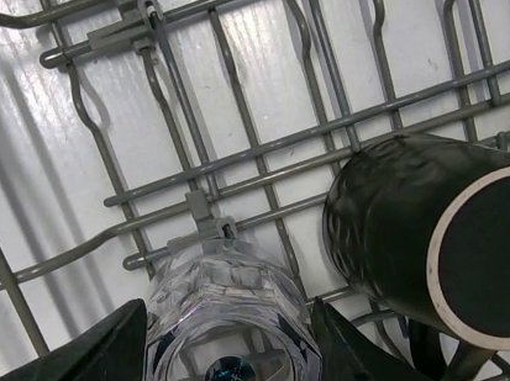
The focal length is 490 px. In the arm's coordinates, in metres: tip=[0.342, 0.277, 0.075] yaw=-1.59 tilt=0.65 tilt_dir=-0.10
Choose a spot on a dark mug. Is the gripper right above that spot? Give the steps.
Dark mug: at (484, 243)
Spot straight below the gripper: (228, 312)
Gap right in the picture: about 0.065 m
Gap up in the picture: about 0.026 m
Picture right, in the arm's axes = (cos(yaw), sin(yaw)) = (cos(-1.59), sin(-1.59)) = (-0.019, -1.000)
Picture up, in the arm's axes = (-sin(yaw), cos(yaw)) = (1.000, -0.019)
Move = gap right * picture right + gap up * picture up = 0.065 * (-0.019, -1.000) + 0.026 * (1.000, -0.019) = (0.025, -0.065) m
Goal = tip + move = (0.342, 0.277) + (0.025, -0.065) = (0.367, 0.212) m
Length of the move = sqrt(0.025^2 + (-0.065)^2) = 0.070 m
Lined up (within 0.02 m)? 0.070 >= 0.02, so no
